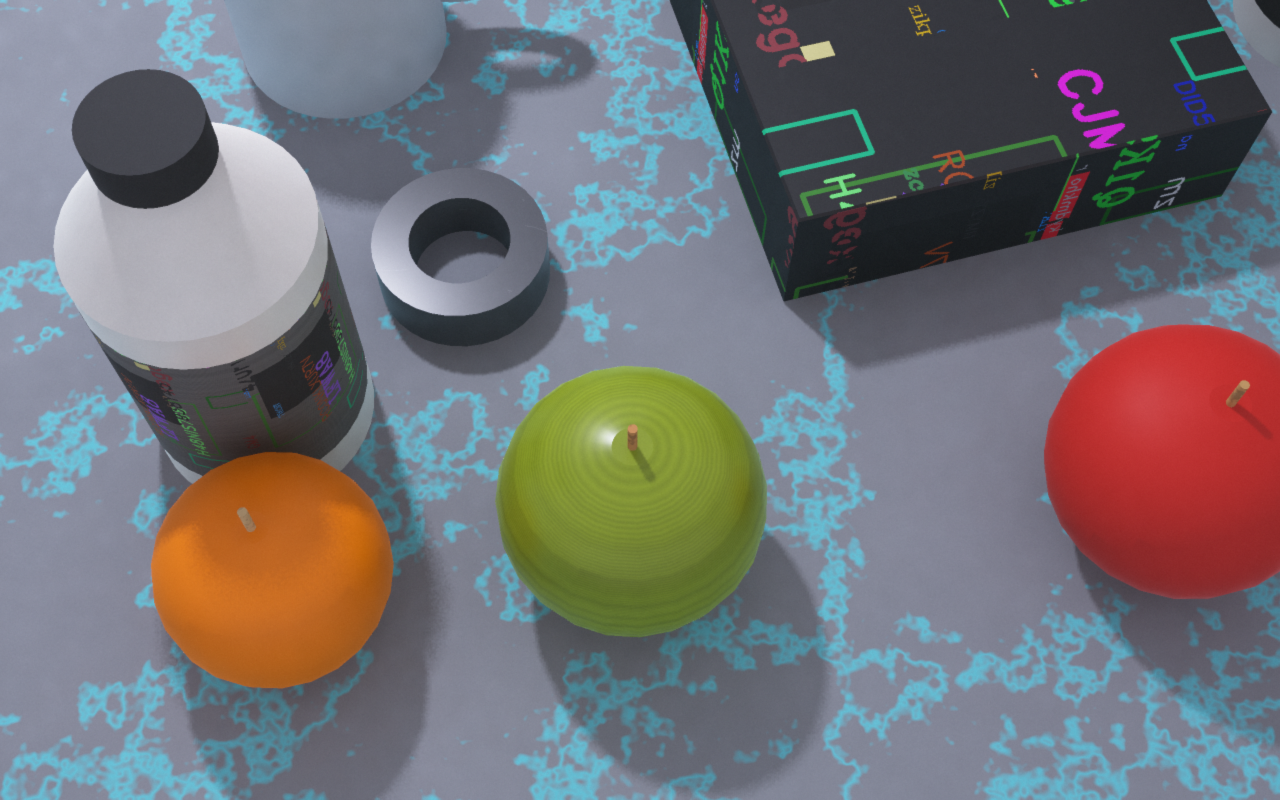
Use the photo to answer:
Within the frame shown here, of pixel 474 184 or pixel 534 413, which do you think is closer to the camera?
pixel 534 413

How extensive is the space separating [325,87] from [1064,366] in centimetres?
25.8

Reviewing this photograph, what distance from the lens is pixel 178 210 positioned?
35.6 cm

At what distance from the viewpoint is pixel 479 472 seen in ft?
1.519

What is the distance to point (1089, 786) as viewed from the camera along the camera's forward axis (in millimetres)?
421

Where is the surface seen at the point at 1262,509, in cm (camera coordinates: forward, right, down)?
(39.3, 16.0, 2.8)

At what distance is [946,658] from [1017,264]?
138 mm

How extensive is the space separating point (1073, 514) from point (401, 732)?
0.195m

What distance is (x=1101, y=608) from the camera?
445 millimetres

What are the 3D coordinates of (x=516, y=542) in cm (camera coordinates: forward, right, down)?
(40.3, -3.3, 3.8)

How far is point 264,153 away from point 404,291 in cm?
9.4

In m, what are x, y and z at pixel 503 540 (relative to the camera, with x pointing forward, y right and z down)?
(0.412, -0.037, 0.038)

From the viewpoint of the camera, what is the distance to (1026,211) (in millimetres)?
484

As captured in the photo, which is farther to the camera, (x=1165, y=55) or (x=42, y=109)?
(x=42, y=109)

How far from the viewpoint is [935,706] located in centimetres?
43.1

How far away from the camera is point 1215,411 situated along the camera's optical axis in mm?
396

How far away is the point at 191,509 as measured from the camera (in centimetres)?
39.8

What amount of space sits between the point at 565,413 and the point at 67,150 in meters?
0.226

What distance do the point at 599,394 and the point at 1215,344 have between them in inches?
6.52

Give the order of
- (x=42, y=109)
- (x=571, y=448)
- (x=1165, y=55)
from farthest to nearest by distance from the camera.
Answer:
1. (x=42, y=109)
2. (x=1165, y=55)
3. (x=571, y=448)

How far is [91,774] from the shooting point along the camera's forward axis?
1.378 feet

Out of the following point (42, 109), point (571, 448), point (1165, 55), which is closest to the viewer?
point (571, 448)

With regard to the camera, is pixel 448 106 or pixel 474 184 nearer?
pixel 474 184
